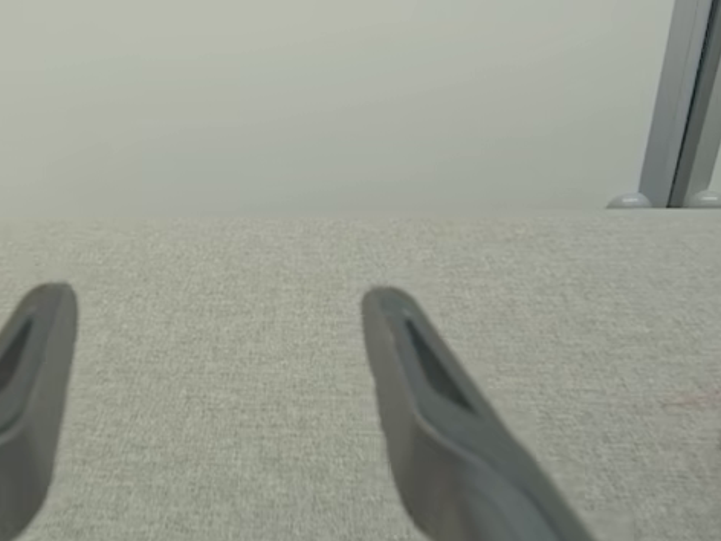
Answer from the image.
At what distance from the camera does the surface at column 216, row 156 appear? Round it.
29 in.
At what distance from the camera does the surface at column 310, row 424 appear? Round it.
11 in.
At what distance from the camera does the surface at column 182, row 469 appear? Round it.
10 in.
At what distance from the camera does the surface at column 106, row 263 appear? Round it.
15 in.
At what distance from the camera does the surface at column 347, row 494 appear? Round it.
10 in.
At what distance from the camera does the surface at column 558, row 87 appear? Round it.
27 in.
